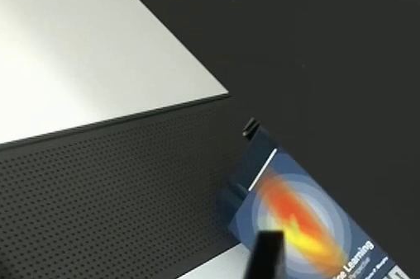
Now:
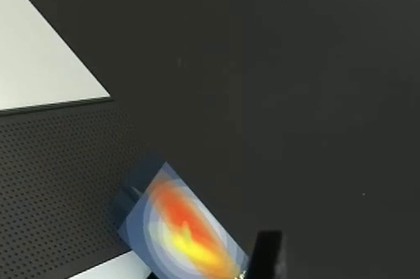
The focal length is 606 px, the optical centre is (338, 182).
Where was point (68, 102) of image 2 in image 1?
[174, 105]
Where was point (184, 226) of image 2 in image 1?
[292, 219]
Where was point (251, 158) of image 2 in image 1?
[377, 152]
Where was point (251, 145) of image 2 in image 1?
[377, 139]
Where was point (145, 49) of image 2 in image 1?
[268, 54]
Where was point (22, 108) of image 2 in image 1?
[130, 115]
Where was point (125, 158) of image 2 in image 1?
[224, 156]
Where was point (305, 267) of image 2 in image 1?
out of view
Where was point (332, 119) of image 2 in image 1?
out of view
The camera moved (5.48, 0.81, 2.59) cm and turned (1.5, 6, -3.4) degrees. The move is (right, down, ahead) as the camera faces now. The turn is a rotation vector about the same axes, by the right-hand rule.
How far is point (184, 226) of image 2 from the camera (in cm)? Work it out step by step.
In image 1: (292, 219)
Lens distortion: small
Corrected for the turn = (292, 219) rotated by (-1.5, -6, 3.4) degrees = (225, 231)
Disparity in x = 225 − 184 = 41 px
Pixels from centre = 225 − 338 = -113 px
Depth = (focal length × move right − pixels from centre × move ahead) ÷ disparity = (606 × 5.48 − (-113) × 2.59) ÷ 41 = (3320.88 − (-292.67)) ÷ 41 = 3613.55 ÷ 41 = 88.1 cm
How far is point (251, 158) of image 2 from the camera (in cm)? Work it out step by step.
In image 1: (377, 152)
Lens distortion: small
Corrected for the turn = (377, 152) rotated by (-1.5, -6, 3.4) degrees = (315, 168)
Disparity in x = 315 − 251 = 64 px
Pixels from centre = 315 − 338 = -23 px
Depth = (focal length × move right − pixels from centre × move ahead) ÷ disparity = (606 × 5.48 − (-23) × 2.59) ÷ 64 = (3320.88 − (-59.57)) ÷ 64 = 3380.45 ÷ 64 = 52.8 cm
